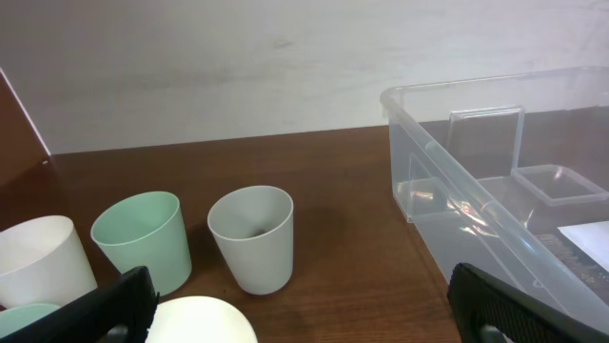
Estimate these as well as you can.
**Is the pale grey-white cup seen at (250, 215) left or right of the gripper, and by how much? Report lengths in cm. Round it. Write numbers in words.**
left: six centimetres

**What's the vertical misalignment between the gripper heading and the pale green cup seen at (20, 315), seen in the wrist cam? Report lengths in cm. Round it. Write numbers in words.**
down: fourteen centimetres

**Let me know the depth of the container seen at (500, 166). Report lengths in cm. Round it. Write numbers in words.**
forty-two centimetres

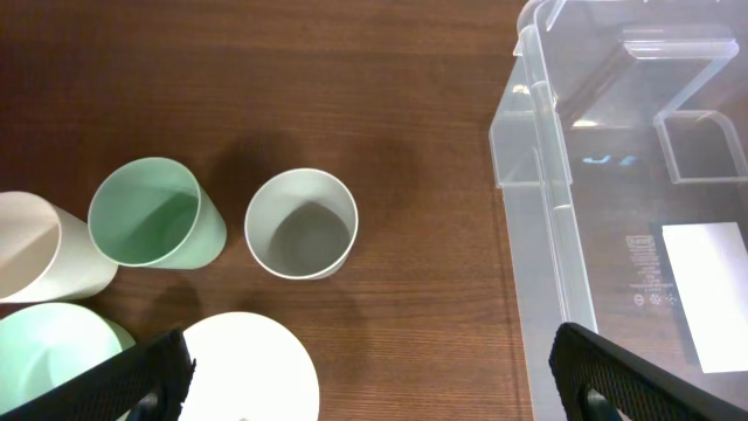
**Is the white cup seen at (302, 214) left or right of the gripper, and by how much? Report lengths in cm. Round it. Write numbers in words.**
left: seven centimetres

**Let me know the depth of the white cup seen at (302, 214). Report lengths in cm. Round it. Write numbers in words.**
thirty-four centimetres

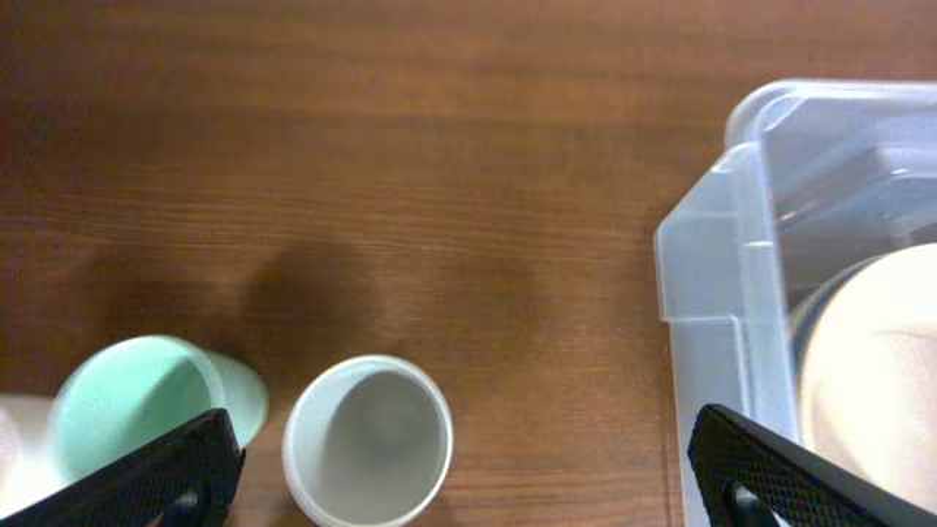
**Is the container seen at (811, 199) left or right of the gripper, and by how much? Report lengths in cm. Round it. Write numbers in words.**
right: twenty centimetres

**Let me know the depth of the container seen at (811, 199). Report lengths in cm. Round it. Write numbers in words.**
twenty-eight centimetres

